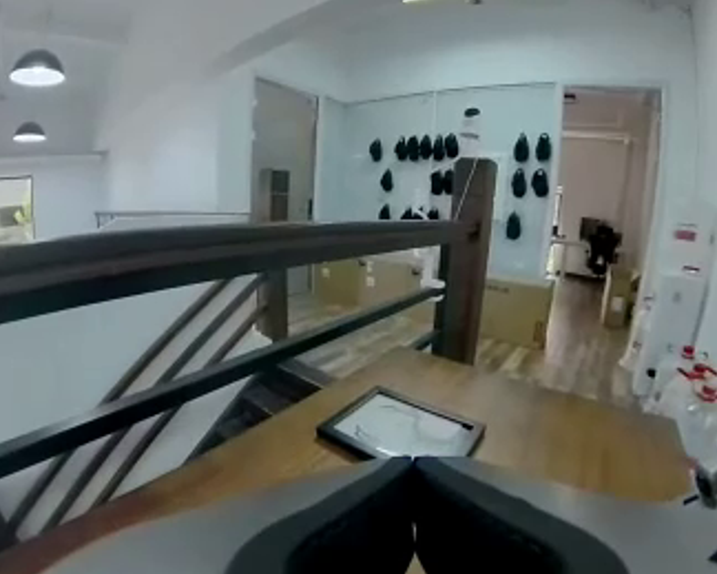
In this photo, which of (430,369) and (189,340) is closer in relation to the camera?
(430,369)

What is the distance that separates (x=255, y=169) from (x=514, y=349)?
2942 mm

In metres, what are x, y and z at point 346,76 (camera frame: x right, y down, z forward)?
(-0.203, -2.563, 3.715)

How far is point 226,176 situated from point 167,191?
3.524 ft

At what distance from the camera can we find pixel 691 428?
84.7 cm

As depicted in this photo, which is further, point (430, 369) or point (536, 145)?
point (536, 145)

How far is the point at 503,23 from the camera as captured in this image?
8.277 ft

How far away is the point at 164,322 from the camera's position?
1802mm

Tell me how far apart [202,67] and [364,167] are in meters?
2.013

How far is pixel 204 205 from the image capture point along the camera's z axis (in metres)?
2.981

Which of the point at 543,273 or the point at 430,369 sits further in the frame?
the point at 543,273

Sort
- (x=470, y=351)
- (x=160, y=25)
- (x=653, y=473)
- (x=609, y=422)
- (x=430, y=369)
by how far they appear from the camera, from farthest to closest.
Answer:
(x=160, y=25)
(x=470, y=351)
(x=430, y=369)
(x=609, y=422)
(x=653, y=473)

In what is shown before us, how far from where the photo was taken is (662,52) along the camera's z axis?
1748 millimetres

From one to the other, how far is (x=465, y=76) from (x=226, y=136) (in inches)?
91.94

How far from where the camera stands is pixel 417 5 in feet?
9.757

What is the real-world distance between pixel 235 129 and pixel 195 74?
597mm

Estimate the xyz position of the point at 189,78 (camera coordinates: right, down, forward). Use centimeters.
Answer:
(-152.8, -181.3, 256.9)

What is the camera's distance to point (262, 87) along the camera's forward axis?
305.6cm

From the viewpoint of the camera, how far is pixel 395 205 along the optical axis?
3.619 metres

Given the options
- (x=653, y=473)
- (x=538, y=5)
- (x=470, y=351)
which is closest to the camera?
(x=653, y=473)

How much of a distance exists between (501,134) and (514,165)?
33.1 centimetres

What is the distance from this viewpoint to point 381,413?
49.5cm

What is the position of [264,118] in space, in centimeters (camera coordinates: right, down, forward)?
(-97.4, -168.5, 316.0)
